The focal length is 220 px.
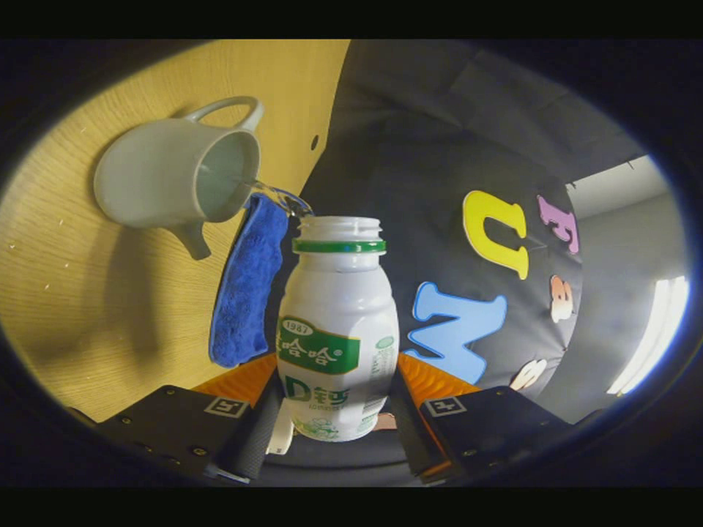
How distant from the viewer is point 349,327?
8.4 cm

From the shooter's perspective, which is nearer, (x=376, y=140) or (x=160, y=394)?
(x=160, y=394)

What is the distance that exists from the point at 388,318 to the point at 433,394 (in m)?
0.050

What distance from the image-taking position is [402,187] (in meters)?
0.574

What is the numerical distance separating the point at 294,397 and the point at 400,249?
50.7 cm

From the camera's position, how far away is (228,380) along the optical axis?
8.5 cm

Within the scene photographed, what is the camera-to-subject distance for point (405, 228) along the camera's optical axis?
0.569 metres

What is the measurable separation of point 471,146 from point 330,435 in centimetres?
83.6

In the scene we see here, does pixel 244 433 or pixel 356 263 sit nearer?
pixel 244 433

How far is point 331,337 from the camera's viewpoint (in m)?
0.083

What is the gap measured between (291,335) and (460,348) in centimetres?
65.4

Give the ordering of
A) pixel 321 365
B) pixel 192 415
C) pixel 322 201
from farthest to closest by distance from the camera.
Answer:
pixel 322 201 > pixel 321 365 > pixel 192 415

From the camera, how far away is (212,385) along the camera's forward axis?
0.250 ft

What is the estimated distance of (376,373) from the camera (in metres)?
0.095

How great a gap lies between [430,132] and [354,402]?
2.506ft

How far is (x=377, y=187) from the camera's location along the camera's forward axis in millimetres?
574

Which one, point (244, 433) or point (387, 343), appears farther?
point (387, 343)

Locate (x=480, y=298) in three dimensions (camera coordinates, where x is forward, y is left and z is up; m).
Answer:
(0.577, -0.398, -0.107)

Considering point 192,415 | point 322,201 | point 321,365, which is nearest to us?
point 192,415

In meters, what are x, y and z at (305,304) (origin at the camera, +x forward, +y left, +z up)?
(0.087, 0.018, -0.018)

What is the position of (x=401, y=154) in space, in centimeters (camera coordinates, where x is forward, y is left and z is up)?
(57.3, -16.3, 37.6)

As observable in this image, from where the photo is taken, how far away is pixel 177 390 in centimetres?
5.5

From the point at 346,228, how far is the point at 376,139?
2.099 ft
